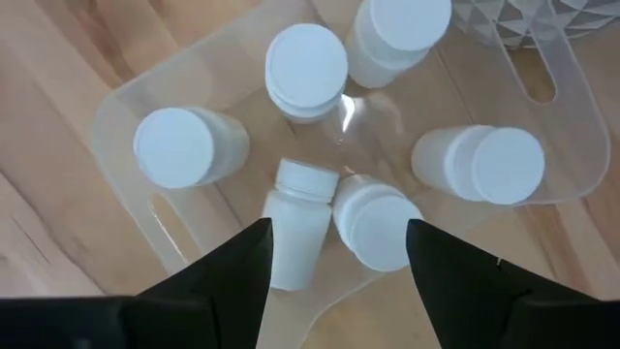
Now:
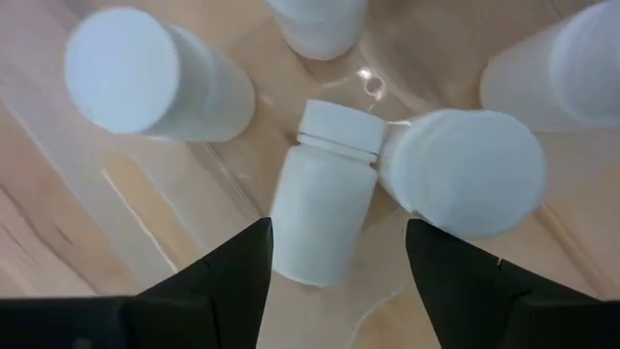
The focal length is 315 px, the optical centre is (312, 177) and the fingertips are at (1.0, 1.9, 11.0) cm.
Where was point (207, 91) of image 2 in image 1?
[227, 157]
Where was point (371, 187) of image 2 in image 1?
[327, 220]
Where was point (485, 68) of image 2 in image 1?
[419, 139]
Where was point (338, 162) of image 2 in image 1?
[304, 205]
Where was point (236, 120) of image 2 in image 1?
[236, 164]
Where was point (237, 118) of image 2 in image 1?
[237, 163]
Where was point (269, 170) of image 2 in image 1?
[254, 200]
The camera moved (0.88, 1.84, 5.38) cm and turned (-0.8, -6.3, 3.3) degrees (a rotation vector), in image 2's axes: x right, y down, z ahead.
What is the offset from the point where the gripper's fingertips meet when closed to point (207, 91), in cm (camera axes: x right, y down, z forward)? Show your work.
Same point in image 1: (227, 157)
Lens distortion: small
With the camera's turn undone = (227, 157) rotated by (0.8, 6.3, -3.3) degrees = (262, 157)
Parallax in y = 157 - 91 = 66 px
Pixels from centre = 157 - 177 = -20 px
Depth = (focal length * move down - pixels from centre * move ahead) / parallax = (315 * 1.84 - (-20) * 5.38) / 66 = (579.6 - (-107.6)) / 66 = 687.2 / 66 = 10.4 cm
Right of the camera = (x - centre x) * depth / focal length = (207 - 312) * 10.4 / 315 = -3.5 cm
Down from the camera = (y - centre y) * depth / focal length = (91 - 177) * 10.4 / 315 = -2.8 cm
Offset = (right, down, depth) - fingertips = (-3.5, -2.8, 10.4) - (1.0, 1.9, 11.0) = (-4.5, -4.7, -0.6) cm
Would closing now pinch that exact spot? no
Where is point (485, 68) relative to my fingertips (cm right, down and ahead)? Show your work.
Same point in image 1: (419, 139)
Lens distortion: small
With the camera's turn undone = (419, 139) rotated by (0.8, 6.3, -3.3) degrees = (457, 125)
Parallax in y = 125 - 68 = 57 px
Pixels from centre = 125 - 177 = -52 px
Depth = (focal length * move down - pixels from centre * move ahead) / parallax = (315 * 1.84 - (-52) * 5.38) / 57 = (579.6 - (-279.76)) / 57 = 859.36 / 57 = 15.1 cm
Right of the camera = (x - centre x) * depth / focal length = (485 - 312) * 15.1 / 315 = 8.3 cm
Down from the camera = (y - centre y) * depth / focal length = (68 - 177) * 15.1 / 315 = -5.2 cm
Offset = (right, down, depth) - fingertips = (8.3, -5.2, 15.1) - (1.0, 1.9, 11.0) = (7.3, -7.1, 4.1) cm
Would closing now pinch that exact spot? no
